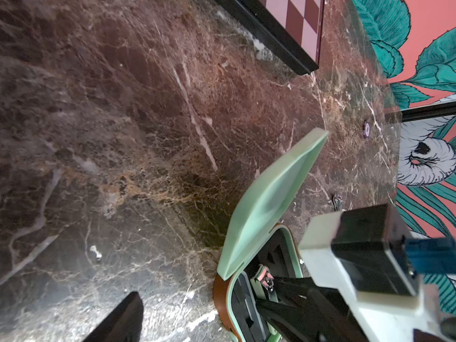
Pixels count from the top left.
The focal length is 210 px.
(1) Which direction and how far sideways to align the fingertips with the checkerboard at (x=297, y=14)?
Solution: 8.0 centimeters to the right
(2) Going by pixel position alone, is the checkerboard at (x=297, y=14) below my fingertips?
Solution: no
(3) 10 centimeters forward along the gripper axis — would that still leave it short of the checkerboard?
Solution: yes
